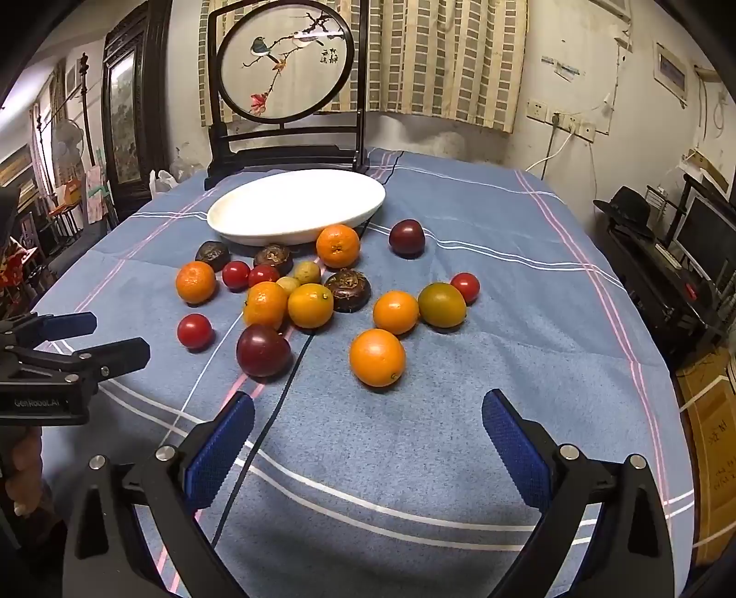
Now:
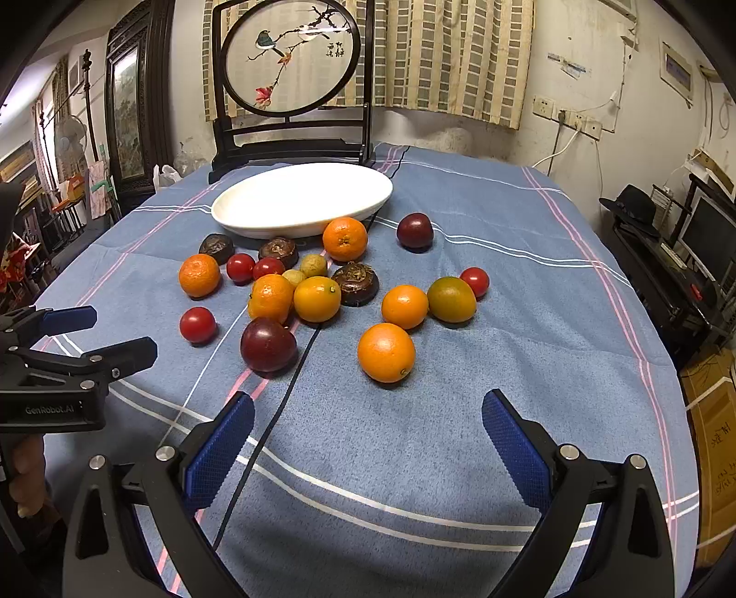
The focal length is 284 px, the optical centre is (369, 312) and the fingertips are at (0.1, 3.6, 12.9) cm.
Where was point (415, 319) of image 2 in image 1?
[406, 324]
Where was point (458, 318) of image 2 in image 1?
[448, 323]
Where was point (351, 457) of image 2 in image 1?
[343, 459]
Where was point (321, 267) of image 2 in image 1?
[315, 274]
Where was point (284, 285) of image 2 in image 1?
[278, 293]
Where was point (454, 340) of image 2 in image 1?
[445, 345]
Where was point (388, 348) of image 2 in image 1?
[378, 353]
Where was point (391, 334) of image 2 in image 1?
[381, 340]
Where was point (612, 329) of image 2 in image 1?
[603, 331]
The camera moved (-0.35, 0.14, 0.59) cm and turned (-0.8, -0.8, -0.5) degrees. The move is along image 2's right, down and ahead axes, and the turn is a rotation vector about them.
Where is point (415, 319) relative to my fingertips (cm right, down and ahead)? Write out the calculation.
Same point in image 1: (406, 324)
Lens distortion: small
Corrected for the turn = (406, 324) rotated by (0.8, 0.8, 0.5) degrees = (410, 320)
Parallax in x = 410 - 415 = -5 px, too small to triangulate
Depth by eye ≈ 21.0 cm
Right of the camera = (x - centre x) * depth / focal length = (415 - 369) * 21.0 / 284 = 3.4 cm
Down from the camera = (y - centre y) * depth / focal length = (319 - 312) * 21.0 / 284 = 0.5 cm
From the fingertips = (right, down, depth) - fingertips = (3.4, 0.5, 21.0) - (0.1, 3.6, 12.9) = (3.3, -3.1, 8.1) cm
If I closed now, would that point be between the fingertips? no
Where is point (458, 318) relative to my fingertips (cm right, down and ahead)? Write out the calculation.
Same point in image 1: (448, 323)
Lens distortion: small
Corrected for the turn = (448, 323) rotated by (0.8, 0.8, 0.5) degrees = (452, 320)
Parallax in x = 452 - 458 = -6 px, too small to triangulate
Depth by eye ≈ 21.7 cm
Right of the camera ≈ 7.0 cm
Down from the camera ≈ 0.4 cm
From the fingertips = (right, down, depth) - fingertips = (7.0, 0.4, 21.7) - (0.1, 3.6, 12.9) = (6.9, -3.2, 8.8) cm
If I closed now, would that point be between the fingertips? no
